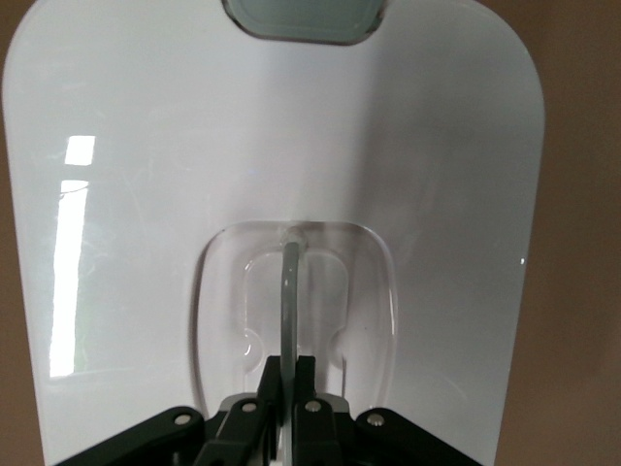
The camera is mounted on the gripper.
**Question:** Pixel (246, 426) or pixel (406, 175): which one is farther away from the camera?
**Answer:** Pixel (406, 175)

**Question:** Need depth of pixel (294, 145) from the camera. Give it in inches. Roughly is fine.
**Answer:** 8 inches

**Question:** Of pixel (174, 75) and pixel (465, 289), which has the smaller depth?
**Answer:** Pixel (174, 75)

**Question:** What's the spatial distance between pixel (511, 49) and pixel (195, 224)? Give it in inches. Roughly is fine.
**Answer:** 8 inches

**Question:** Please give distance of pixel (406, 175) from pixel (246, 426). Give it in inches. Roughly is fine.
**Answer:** 6 inches

